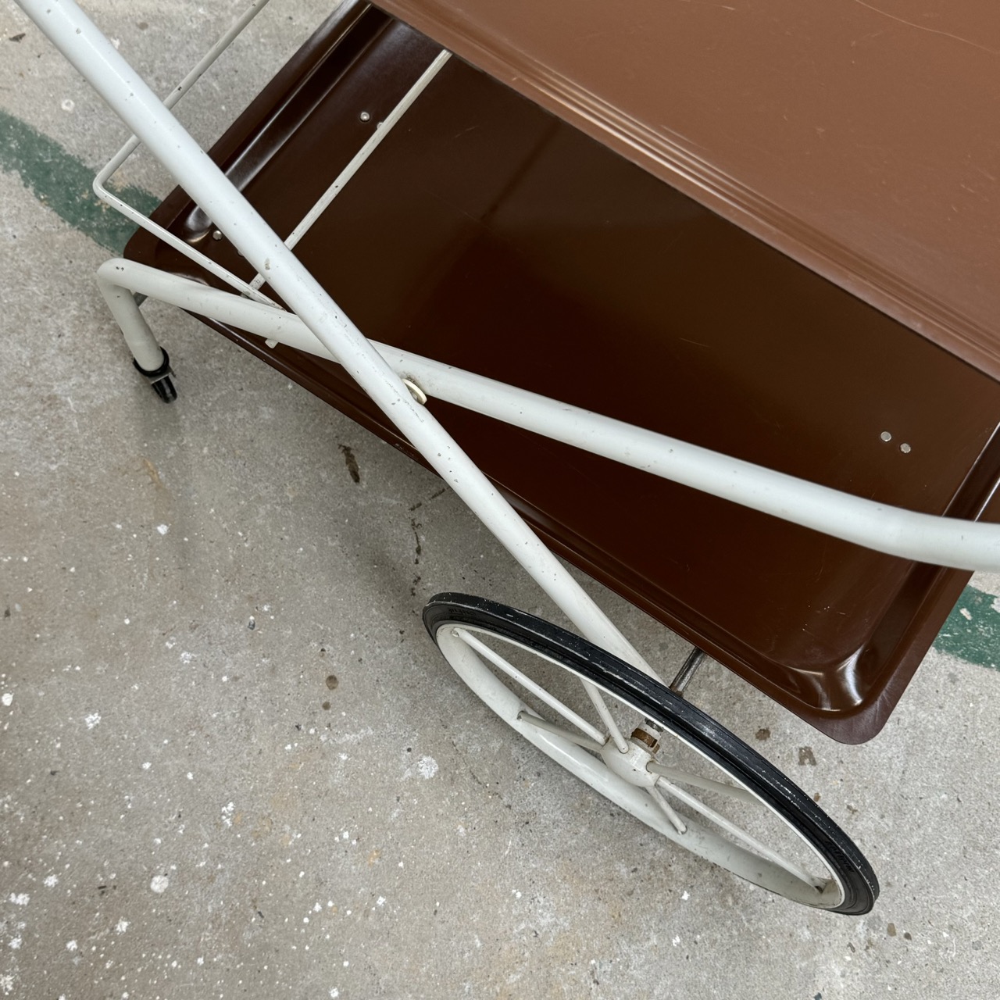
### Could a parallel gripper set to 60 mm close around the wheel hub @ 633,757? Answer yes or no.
yes

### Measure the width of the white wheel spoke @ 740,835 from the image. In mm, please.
approx. 6 mm

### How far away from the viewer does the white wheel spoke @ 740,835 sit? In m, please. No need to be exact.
approx. 0.83 m

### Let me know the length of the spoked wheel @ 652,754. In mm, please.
approx. 322 mm

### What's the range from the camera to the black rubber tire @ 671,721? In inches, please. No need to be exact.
approx. 27 in

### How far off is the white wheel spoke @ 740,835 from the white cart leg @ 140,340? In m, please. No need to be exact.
approx. 0.48 m

